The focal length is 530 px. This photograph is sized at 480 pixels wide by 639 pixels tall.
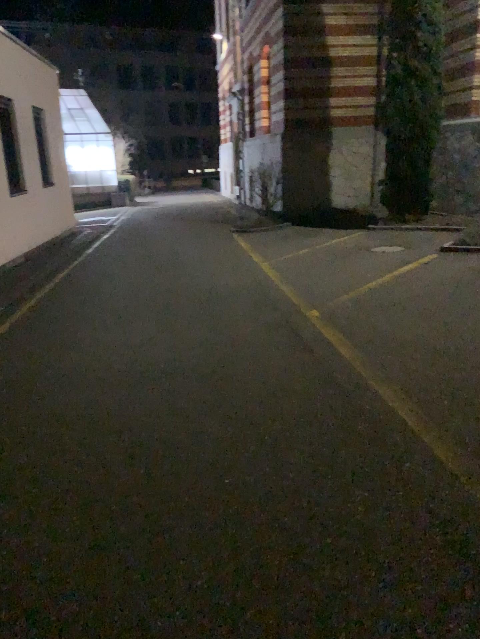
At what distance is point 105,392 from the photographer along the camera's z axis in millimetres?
3727

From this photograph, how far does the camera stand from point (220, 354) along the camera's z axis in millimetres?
4293

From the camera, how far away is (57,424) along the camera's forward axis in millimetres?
3275

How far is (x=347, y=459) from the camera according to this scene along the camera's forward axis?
2.71 metres

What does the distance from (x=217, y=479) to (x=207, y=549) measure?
1.62ft

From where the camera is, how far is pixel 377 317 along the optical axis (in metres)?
4.89

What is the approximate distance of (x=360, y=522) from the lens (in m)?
2.25

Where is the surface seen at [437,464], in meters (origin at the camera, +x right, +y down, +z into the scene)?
(0.96, 0.73, 2.56)

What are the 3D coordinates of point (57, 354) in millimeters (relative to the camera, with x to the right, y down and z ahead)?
(-1544, 358, 4512)

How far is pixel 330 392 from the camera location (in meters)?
3.50

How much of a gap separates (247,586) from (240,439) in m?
1.08

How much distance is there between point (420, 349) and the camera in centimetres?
409

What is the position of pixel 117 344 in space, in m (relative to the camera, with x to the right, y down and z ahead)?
(-1.07, 0.28, 4.66)

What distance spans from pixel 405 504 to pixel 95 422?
190 cm

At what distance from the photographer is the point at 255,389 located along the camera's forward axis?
3.62 meters

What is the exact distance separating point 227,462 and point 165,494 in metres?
0.39

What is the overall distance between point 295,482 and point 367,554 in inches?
22.1
